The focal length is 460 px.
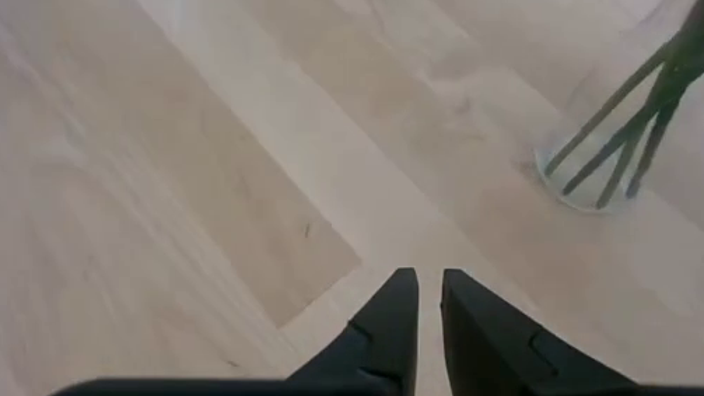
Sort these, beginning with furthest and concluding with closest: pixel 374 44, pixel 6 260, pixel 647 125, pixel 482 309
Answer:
pixel 374 44 → pixel 6 260 → pixel 647 125 → pixel 482 309

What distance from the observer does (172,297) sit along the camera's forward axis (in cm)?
20.7

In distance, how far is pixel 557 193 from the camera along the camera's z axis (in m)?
0.225

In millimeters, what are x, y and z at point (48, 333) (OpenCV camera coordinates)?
(-129, 58, 202)

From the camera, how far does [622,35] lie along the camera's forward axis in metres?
0.271

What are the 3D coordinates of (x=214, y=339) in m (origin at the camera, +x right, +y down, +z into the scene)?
(-0.058, 0.061, 0.199)

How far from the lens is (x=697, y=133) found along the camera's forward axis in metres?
0.238

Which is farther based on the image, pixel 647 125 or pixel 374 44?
pixel 374 44

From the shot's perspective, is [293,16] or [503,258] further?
[293,16]

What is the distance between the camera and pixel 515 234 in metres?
0.216

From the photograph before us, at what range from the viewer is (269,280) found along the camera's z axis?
8.24 inches

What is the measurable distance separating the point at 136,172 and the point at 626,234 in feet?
0.809

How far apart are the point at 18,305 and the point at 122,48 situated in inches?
5.84

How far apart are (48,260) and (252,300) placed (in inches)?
3.77

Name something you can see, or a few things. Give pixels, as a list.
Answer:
- clear glass vase (640, 107)

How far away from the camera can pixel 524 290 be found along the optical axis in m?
0.203

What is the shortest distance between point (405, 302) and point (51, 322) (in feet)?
0.614

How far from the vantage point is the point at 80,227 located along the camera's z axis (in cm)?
22.3
